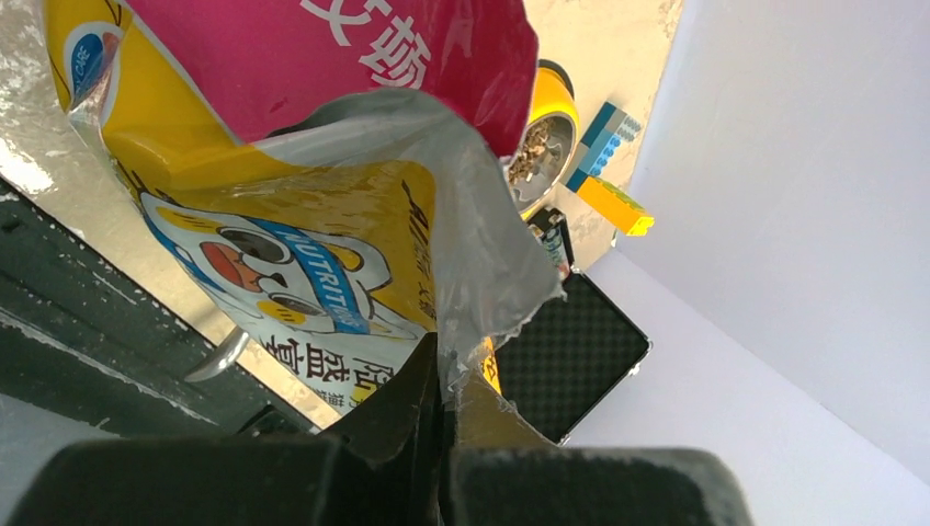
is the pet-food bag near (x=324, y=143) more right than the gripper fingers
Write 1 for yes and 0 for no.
0
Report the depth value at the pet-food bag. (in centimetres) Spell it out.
eleven centimetres
